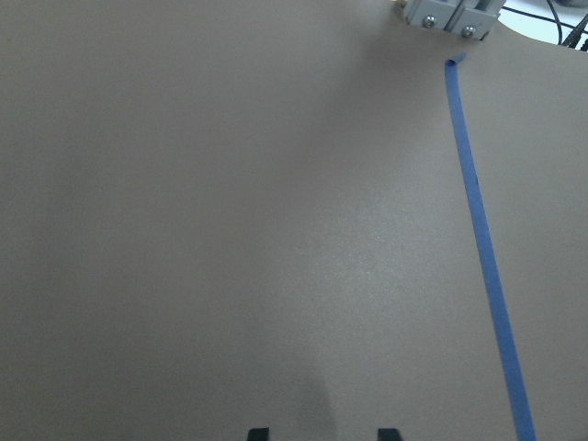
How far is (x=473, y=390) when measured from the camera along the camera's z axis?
20.3 centimetres

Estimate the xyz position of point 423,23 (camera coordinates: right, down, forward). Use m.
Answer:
(0.097, -0.150, 0.322)

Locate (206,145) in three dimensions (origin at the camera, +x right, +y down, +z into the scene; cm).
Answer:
(-4.9, -4.3, 23.6)

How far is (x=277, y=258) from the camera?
0.213 meters

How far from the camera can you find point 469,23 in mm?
322

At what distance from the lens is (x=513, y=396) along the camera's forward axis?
20.7 centimetres

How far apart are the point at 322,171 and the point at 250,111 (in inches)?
2.24

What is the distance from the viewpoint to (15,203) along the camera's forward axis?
196 mm

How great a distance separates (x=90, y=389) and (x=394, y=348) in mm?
133

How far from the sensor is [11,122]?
0.706 ft

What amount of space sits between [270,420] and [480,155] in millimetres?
210

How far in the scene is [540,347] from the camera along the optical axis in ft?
0.733

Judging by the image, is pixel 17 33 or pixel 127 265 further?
pixel 17 33

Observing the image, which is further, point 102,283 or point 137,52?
point 137,52

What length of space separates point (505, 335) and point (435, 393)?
2.14 inches

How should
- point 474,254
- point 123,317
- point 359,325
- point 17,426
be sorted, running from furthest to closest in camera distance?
point 474,254
point 359,325
point 123,317
point 17,426

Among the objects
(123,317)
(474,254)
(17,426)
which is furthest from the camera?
(474,254)

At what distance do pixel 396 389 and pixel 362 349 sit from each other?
23 mm

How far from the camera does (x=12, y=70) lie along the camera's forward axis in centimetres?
23.0

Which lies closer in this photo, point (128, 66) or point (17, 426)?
point (17, 426)

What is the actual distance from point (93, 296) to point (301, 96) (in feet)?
0.552

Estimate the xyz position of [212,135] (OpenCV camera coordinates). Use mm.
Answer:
(-46, -49, 240)

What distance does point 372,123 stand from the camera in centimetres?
27.3
